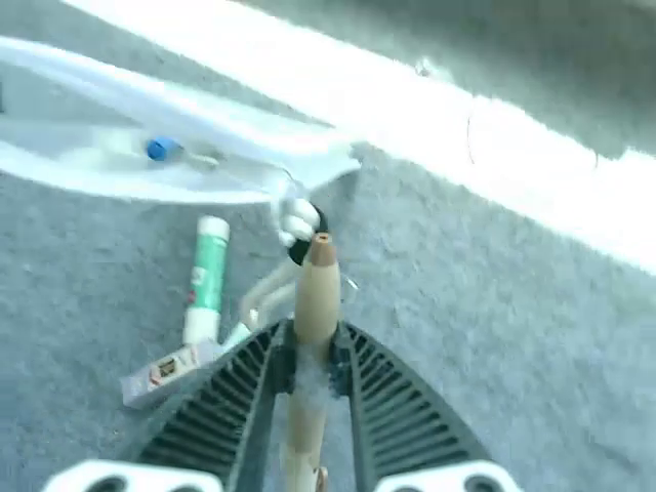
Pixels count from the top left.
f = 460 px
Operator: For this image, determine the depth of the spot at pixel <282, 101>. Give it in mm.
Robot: The spot at pixel <282, 101> lies at roughly 356 mm from the camera.
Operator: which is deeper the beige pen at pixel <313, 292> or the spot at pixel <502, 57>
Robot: Looking at the beige pen at pixel <313, 292> and the spot at pixel <502, 57>, the one further back is the spot at pixel <502, 57>.
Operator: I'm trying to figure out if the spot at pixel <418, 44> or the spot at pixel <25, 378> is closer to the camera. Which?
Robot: From the camera's viewpoint, the closer of the spot at pixel <418, 44> and the spot at pixel <25, 378> is the spot at pixel <25, 378>.
